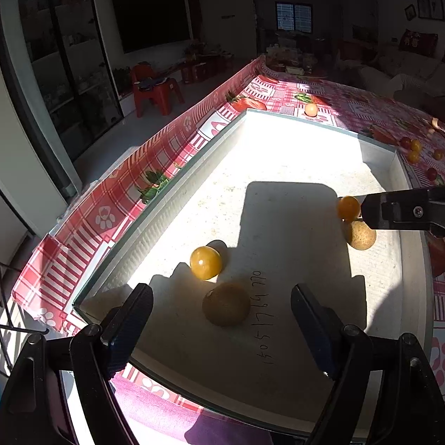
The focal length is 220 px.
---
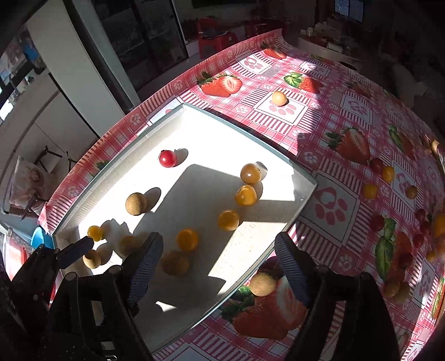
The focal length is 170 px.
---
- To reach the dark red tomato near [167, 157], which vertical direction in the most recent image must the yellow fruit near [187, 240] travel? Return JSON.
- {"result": "up"}
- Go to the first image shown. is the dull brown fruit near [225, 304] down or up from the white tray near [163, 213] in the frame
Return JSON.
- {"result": "down"}
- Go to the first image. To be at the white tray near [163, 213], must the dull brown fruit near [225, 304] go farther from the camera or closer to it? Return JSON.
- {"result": "farther"}
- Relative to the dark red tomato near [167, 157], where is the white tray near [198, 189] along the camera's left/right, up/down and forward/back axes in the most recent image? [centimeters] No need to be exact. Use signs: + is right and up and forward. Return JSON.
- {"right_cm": 4, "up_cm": -4, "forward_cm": -1}
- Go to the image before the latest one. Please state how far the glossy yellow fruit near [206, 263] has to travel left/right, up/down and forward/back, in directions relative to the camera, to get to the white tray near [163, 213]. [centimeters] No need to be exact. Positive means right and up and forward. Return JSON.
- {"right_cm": -4, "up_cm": 3, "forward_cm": 3}
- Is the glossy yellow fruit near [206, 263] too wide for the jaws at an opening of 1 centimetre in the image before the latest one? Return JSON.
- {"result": true}
